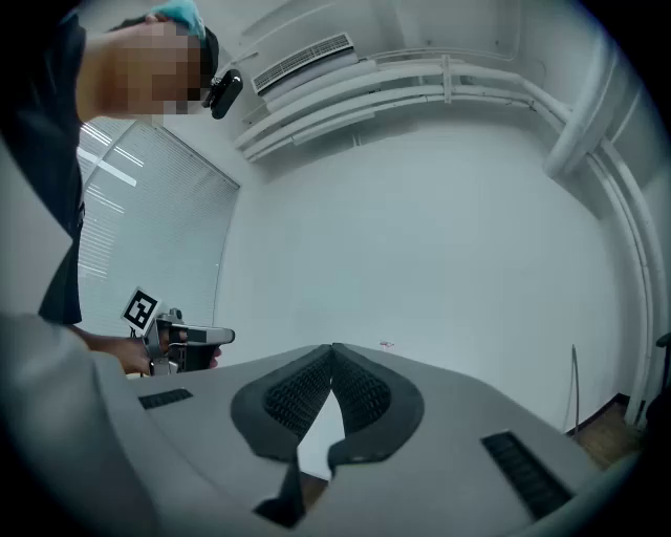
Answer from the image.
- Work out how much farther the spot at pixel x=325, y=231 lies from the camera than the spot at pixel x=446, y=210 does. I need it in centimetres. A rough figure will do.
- Roughly 31 cm farther from the camera.
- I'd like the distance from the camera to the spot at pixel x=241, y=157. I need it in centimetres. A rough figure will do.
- About 141 cm from the camera.
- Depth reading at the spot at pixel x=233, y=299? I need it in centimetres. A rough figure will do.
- Estimated at 132 cm.
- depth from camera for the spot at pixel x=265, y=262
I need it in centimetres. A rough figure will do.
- Depth: 133 cm.
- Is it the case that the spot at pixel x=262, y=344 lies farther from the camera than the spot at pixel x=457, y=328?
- yes
